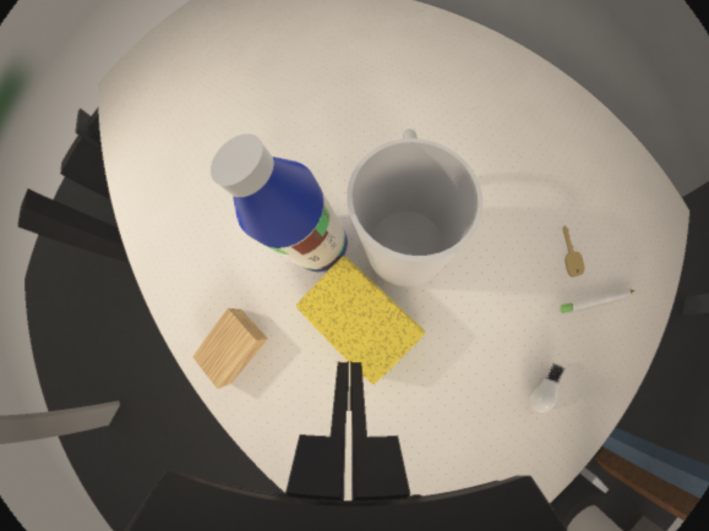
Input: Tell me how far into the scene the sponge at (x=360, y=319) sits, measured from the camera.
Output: About 210 mm
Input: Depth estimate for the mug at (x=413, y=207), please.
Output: About 238 mm
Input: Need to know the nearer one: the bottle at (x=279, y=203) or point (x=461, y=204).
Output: The bottle at (x=279, y=203)
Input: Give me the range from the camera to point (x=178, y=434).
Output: About 1108 mm
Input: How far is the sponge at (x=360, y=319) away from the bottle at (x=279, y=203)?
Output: About 117 mm
